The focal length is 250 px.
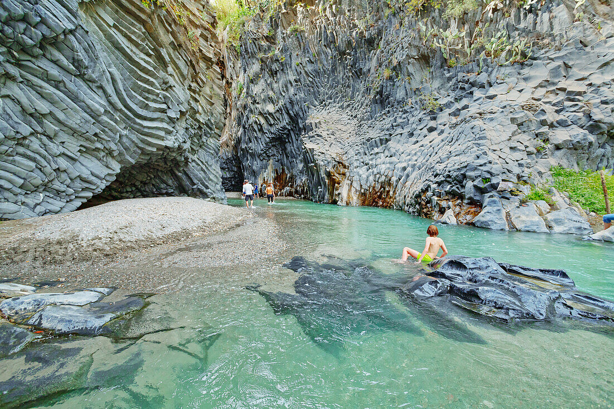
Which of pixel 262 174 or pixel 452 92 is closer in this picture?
pixel 452 92

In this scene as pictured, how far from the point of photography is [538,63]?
12.7 m

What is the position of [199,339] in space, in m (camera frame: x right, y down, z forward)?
(-1.19, 1.49, 2.81)

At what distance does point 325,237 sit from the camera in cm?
850

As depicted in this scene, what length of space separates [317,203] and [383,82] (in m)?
11.4

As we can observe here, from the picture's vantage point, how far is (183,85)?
13.8 metres

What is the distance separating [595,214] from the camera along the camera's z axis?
9.43 meters

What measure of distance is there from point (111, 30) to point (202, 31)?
24.7 feet

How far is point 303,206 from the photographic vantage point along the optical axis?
2047 cm

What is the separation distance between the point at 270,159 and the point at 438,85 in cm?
2221

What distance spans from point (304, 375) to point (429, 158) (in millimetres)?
14435

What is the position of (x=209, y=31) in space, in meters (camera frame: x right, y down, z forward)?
(-6.25, -11.04, 16.22)

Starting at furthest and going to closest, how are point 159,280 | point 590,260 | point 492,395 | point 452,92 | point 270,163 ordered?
point 270,163 > point 452,92 > point 590,260 > point 159,280 > point 492,395

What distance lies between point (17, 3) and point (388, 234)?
497 inches

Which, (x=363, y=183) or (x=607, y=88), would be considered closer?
(x=607, y=88)

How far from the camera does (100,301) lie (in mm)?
3615

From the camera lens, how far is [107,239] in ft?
20.4

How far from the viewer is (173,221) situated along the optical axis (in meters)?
8.43

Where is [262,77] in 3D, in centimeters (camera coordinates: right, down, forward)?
(-526, -1501, 3011)

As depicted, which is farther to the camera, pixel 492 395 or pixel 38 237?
pixel 38 237

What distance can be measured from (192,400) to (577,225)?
12076 millimetres

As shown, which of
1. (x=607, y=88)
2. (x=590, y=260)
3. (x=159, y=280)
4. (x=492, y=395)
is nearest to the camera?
(x=492, y=395)

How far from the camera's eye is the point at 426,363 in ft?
8.05
